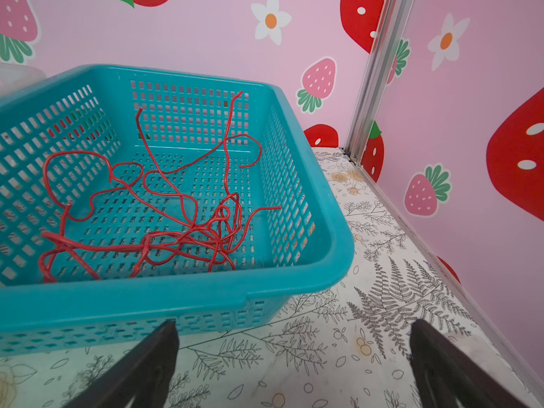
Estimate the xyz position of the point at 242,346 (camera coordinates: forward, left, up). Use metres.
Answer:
(0.187, 0.021, -0.103)

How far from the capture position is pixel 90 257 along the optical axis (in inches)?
9.17

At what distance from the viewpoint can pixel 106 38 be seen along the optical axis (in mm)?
362

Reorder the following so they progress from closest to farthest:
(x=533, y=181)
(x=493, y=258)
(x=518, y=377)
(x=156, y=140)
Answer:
(x=518, y=377) < (x=533, y=181) < (x=493, y=258) < (x=156, y=140)

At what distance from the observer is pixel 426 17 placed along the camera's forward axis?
326 mm

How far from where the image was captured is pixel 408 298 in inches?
8.95

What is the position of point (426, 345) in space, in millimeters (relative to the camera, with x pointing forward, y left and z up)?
(79, -54, -46)

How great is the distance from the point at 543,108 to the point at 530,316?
0.637 feet

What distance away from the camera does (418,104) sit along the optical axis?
34.8 cm

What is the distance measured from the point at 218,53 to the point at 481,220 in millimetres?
438

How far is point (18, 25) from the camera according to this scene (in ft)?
1.126

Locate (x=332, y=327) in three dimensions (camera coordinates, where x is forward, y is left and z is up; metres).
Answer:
(0.201, -0.053, -0.100)

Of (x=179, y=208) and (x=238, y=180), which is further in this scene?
(x=238, y=180)

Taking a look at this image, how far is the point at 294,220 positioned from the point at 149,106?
0.301 m

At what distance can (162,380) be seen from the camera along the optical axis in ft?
0.295

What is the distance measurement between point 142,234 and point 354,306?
0.222 metres

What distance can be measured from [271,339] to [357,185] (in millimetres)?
269

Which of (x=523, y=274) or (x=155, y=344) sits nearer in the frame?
(x=155, y=344)

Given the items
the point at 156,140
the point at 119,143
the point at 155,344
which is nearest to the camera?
the point at 155,344

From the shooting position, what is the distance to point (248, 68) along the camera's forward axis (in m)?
0.408

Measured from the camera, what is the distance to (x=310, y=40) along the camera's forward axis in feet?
1.300

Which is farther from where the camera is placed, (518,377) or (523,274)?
(523,274)

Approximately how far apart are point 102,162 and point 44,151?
0.265 feet
